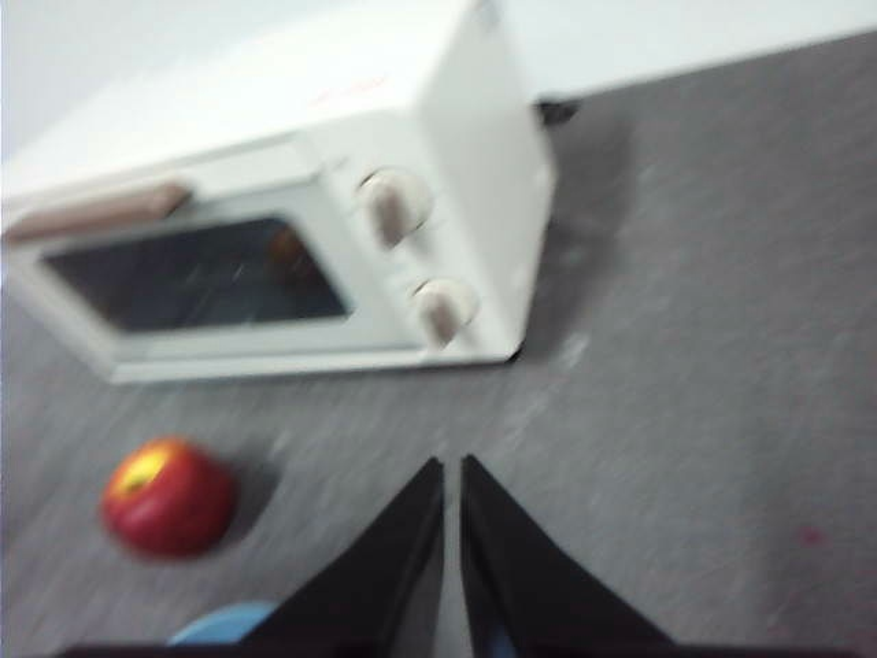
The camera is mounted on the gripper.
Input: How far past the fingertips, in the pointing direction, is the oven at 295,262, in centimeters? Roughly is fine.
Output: The oven at 295,262 is 26cm ahead.
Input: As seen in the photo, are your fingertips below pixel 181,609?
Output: No.
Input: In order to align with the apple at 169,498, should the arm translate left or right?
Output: Left, that's it.
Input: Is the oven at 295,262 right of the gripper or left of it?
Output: Left, as far as I can tell.
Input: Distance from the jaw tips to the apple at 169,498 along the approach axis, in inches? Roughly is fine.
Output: Close to 8in.
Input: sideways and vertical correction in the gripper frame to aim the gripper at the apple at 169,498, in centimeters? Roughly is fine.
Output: The gripper should go 16cm to the left and 15cm down.
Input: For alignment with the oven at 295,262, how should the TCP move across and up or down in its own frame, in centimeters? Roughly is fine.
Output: The sideways and vertical offset from the gripper's axis to the oven at 295,262 is 9cm to the left and 3cm down.
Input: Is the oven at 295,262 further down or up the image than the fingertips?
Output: In the image, the oven at 295,262 appears further up.
